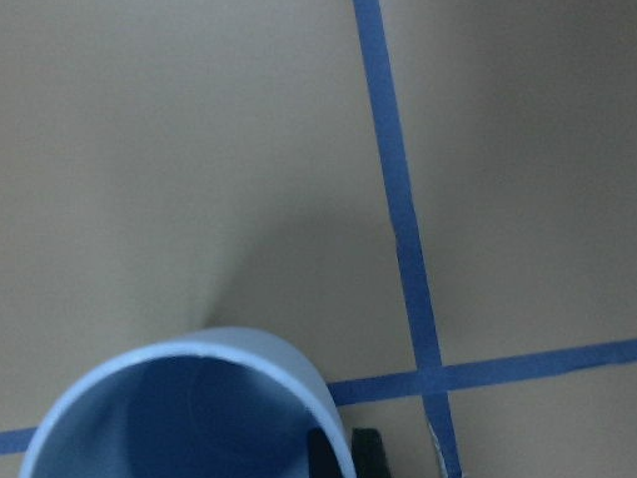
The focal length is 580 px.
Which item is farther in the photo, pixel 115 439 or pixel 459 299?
pixel 459 299

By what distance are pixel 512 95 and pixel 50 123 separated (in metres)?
0.187

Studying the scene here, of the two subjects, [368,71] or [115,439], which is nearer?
[115,439]

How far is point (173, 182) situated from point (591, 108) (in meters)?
0.166

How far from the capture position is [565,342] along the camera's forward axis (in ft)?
0.750

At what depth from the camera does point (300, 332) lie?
0.769 ft

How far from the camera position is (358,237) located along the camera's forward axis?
0.232m

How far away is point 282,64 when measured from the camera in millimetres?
233

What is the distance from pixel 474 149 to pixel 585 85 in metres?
0.047

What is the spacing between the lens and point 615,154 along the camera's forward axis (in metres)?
0.225

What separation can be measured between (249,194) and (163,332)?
68 mm

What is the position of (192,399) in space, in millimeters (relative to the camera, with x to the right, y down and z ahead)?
(-50, 63, 224)

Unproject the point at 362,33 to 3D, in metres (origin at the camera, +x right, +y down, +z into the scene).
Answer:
(0.017, -0.081, 0.231)

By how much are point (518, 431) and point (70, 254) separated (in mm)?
197

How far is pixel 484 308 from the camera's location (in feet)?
0.755

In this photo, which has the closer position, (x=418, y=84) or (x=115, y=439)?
(x=115, y=439)

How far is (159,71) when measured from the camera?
0.779 feet

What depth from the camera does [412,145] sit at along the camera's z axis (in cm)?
23.0

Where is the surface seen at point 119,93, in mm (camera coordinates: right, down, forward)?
(-82, -60, 239)

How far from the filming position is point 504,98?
22.7 cm

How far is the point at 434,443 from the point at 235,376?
85mm
